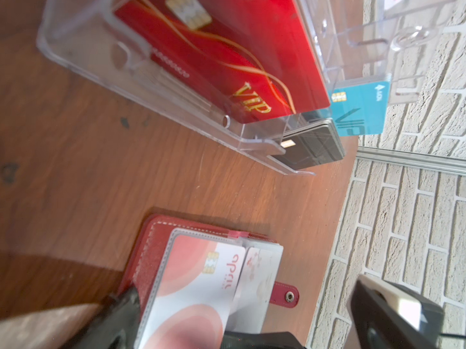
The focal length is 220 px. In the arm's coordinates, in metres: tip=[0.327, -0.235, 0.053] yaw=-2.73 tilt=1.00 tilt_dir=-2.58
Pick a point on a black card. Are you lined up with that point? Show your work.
Black card: at (313, 142)
Where the gripper would land, going straight down: (194, 268)
Gap right in the picture: about 0.085 m
Gap up in the picture: about 0.048 m
Picture right, in the arm's axes = (cos(yaw), sin(yaw)) = (cos(-2.73), sin(-2.73)) = (-0.916, -0.400)
Picture up, in the arm's axes = (-sin(yaw), cos(yaw)) = (0.400, -0.916)
Move = gap right * picture right + gap up * picture up = 0.085 * (-0.916, -0.400) + 0.048 * (0.400, -0.916) = (-0.059, -0.078) m
Goal = tip + move = (0.327, -0.235) + (-0.059, -0.078) = (0.268, -0.313) m
Length of the move = sqrt((-0.059)^2 + (-0.078)^2) = 0.098 m
Lined up (within 0.02 m)? 0.098 >= 0.02, so no
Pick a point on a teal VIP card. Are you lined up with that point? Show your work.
Teal VIP card: at (360, 109)
Where the gripper would land, going straight down: (194, 268)
Gap right in the picture: about 0.112 m
Gap up in the picture: about 0.068 m
Picture right, in the arm's axes = (cos(yaw), sin(yaw)) = (cos(-2.73), sin(-2.73)) = (-0.916, -0.400)
Picture up, in the arm's axes = (-sin(yaw), cos(yaw)) = (0.400, -0.916)
Move = gap right * picture right + gap up * picture up = 0.112 * (-0.916, -0.400) + 0.068 * (0.400, -0.916) = (-0.075, -0.107) m
Goal = tip + move = (0.327, -0.235) + (-0.075, -0.107) = (0.252, -0.342) m
Length of the move = sqrt((-0.075)^2 + (-0.107)^2) = 0.131 m
Lined up (within 0.02 m)? 0.131 >= 0.02, so no
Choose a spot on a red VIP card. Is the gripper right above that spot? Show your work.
Red VIP card: at (244, 38)
Where the gripper would land, going straight down: (194, 268)
Gap right in the picture: about 0.005 m
Gap up in the picture: about 0.094 m
Picture right, in the arm's axes = (cos(yaw), sin(yaw)) = (cos(-2.73), sin(-2.73)) = (-0.916, -0.400)
Picture up, in the arm's axes = (-sin(yaw), cos(yaw)) = (0.400, -0.916)
Move = gap right * picture right + gap up * picture up = 0.005 * (-0.916, -0.400) + 0.094 * (0.400, -0.916) = (0.033, -0.088) m
Goal = tip + move = (0.327, -0.235) + (0.033, -0.088) = (0.360, -0.323) m
Length of the move = sqrt(0.033^2 + (-0.088)^2) = 0.094 m
Lined up (within 0.02 m)? 0.094 >= 0.02, so no
